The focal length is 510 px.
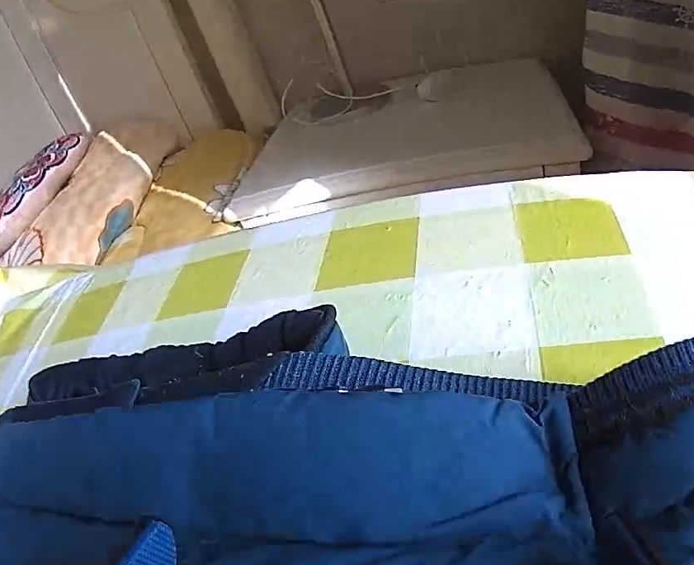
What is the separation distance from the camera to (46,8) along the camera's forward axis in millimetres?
866

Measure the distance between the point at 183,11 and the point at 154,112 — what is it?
0.25 meters

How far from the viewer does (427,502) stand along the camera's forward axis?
0.408ft

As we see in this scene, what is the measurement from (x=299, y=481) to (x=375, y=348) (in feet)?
0.36

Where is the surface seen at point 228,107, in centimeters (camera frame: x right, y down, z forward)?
(-25.6, -38.1, 102.5)

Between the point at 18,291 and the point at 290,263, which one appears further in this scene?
the point at 18,291

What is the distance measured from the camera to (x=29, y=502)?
16.4 cm

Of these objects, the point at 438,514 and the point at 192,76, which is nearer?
the point at 438,514

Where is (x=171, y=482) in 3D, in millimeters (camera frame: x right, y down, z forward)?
(-58, 62, 146)

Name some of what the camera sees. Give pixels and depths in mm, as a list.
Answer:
- puffy blue quilted jacket [304, 534]: 128 mm

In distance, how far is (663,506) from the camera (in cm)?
10.2

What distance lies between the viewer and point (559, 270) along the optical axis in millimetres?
239

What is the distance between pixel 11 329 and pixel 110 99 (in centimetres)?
80.3

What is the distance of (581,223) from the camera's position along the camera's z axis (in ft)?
0.85

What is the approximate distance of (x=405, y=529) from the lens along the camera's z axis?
0.12m

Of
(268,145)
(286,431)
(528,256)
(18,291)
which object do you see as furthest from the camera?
(268,145)

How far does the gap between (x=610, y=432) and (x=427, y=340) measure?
0.11 m

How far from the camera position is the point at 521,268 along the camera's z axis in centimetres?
24.8
